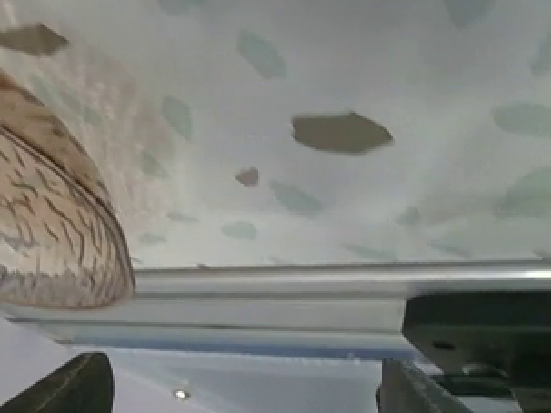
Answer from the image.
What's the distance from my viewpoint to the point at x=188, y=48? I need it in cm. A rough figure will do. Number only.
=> 12
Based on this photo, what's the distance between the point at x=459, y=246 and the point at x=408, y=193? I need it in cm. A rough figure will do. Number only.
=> 3
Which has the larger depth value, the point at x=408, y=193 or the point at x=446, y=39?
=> point at x=408, y=193
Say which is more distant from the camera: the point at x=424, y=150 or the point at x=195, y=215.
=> point at x=195, y=215
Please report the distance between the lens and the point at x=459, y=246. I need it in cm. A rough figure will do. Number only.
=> 17
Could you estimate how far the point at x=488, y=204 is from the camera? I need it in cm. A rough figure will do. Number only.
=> 14
